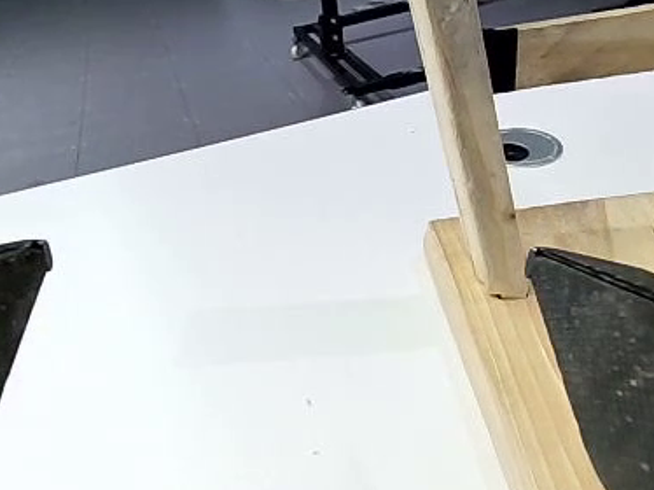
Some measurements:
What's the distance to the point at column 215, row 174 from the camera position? 411 mm
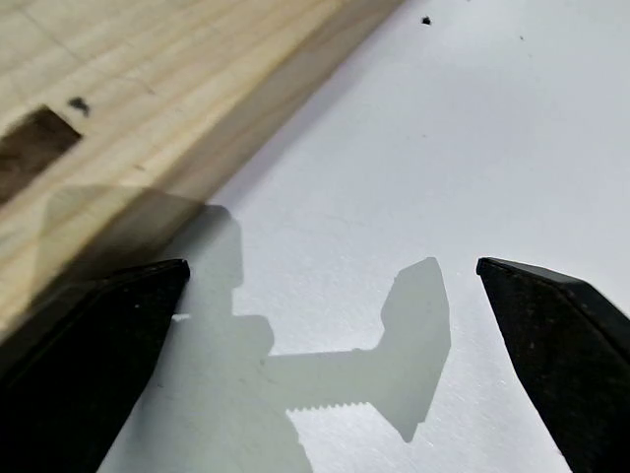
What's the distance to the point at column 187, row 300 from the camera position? 98 mm
